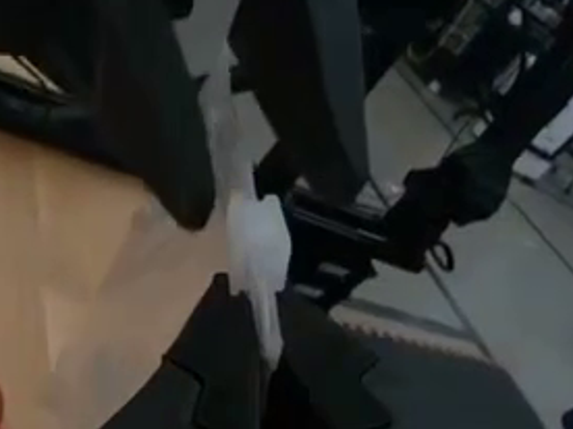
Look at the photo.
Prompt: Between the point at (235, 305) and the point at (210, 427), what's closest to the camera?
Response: I'd say the point at (210, 427).

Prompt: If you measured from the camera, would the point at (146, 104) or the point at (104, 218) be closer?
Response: The point at (146, 104) is nearer.

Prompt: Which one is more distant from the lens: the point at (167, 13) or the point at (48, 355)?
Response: Probably the point at (48, 355).

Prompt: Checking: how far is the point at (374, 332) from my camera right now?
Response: The point at (374, 332) sits about 216.8 centimeters away.

